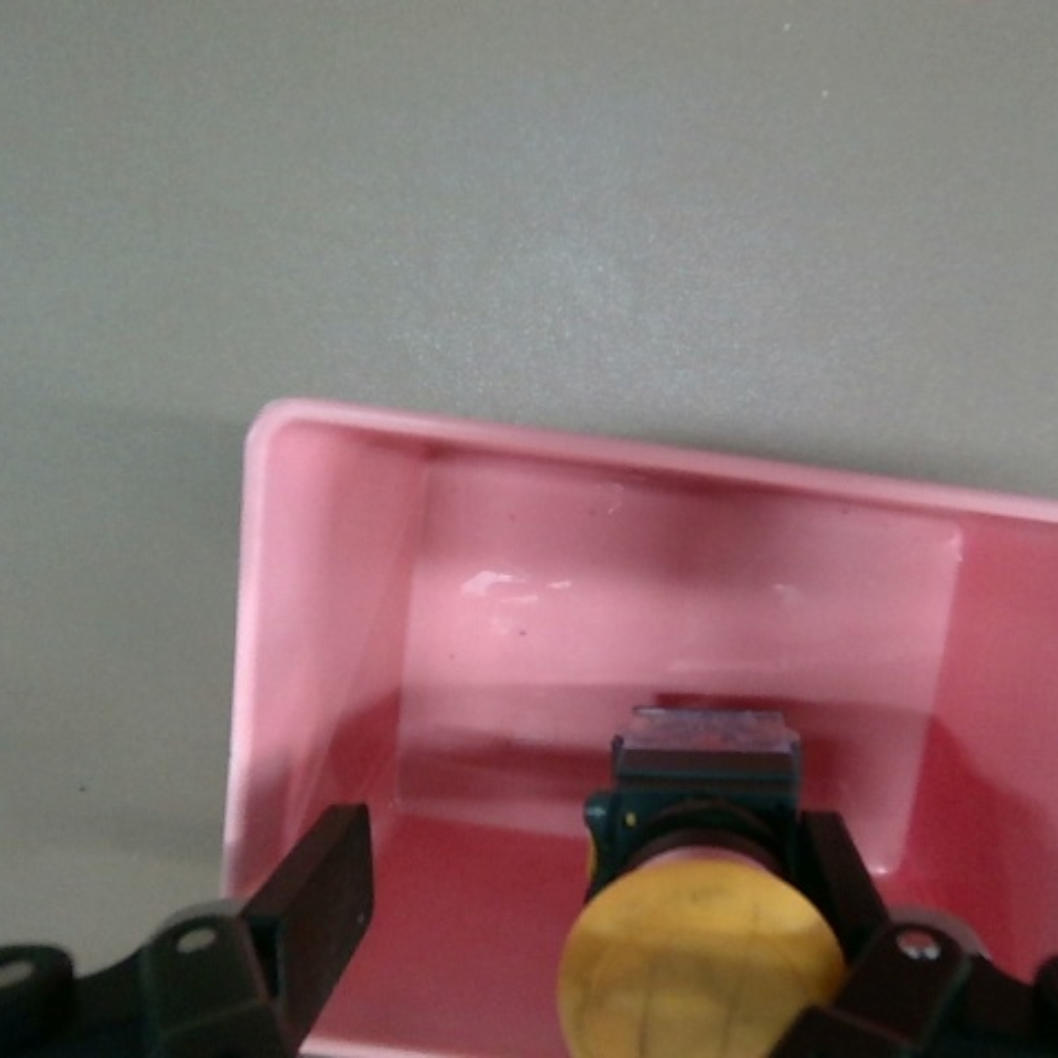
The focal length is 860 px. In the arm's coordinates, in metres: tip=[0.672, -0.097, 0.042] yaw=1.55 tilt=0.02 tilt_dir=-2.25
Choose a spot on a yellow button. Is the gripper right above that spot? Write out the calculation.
Yellow button: pixel (697, 957)
Going straight down, the gripper lands at: (590, 842)
Error right in the image ~ 0.018 m
Error up in the image ~ 0.006 m, ignoring height (the point only appears below the landing spot because of the viewpoint)
Image right, in the arm's axes = (cos(yaw), sin(yaw)) = (cos(1.55), sin(1.55)) = (0.021, 1.000)
Image up, in the arm's axes = (-sin(yaw), cos(yaw)) = (-1.000, 0.021)
Move = error right * image right + error up * image up = 0.018 * (0.021, 1.000) + 0.006 * (-1.000, 0.021) = (-0.006, 0.018) m
Target = tip + move = (0.672, -0.097) + (-0.006, 0.018) = (0.666, -0.079) m
Distance to move = sqrt((-0.006)**2 + 0.018**2) = 0.019 m
Lined up (within 0.02 m)? 0.019 < 0.02, so yes
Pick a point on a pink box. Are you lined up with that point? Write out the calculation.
Pink box: pixel (468, 594)
Going straight down, the gripper lands at: (590, 842)
Error right in the image ~ -0.032 m
Error up in the image ~ 0.041 m
Image right, in the arm's axes = (cos(yaw), sin(yaw)) = (cos(1.55), sin(1.55)) = (0.021, 1.000)
Image up, in the arm's axes = (-sin(yaw), cos(yaw)) = (-1.000, 0.021)
Move = error right * image right + error up * image up = -0.032 * (0.021, 1.000) + 0.041 * (-1.000, 0.021) = (-0.042, -0.031) m
Target = tip + move = (0.672, -0.097) + (-0.042, -0.031) = (0.630, -0.128) m
Distance to move = sqrt((-0.042)**2 + (-0.031)**2) = 0.052 m
Lined up (within 0.02 m)? 0.052 >= 0.02, so no
